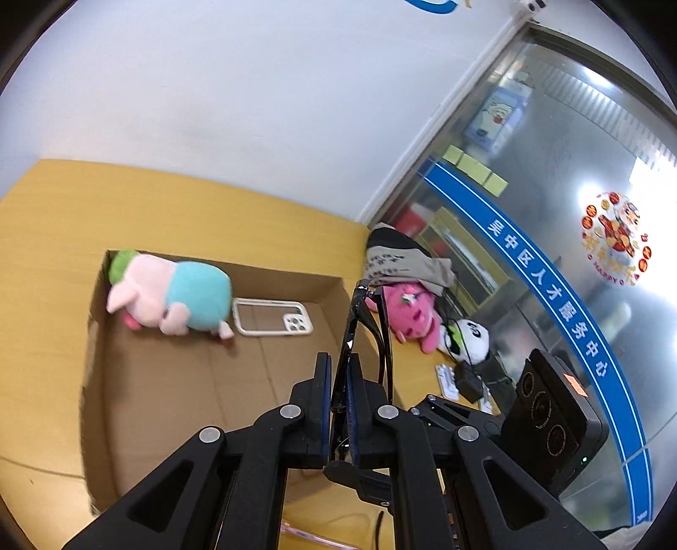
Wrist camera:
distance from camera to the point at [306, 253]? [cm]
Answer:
71.4
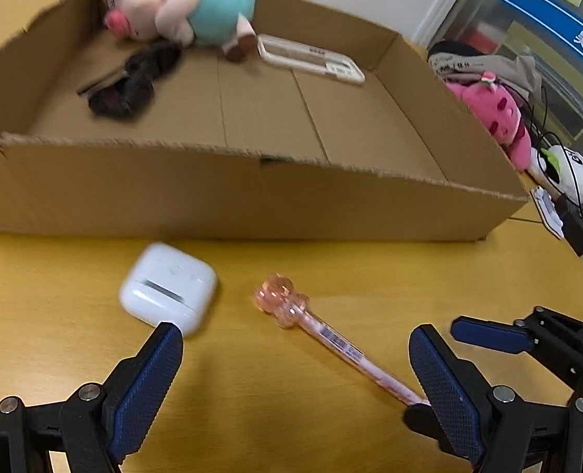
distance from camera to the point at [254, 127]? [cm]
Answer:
26.2
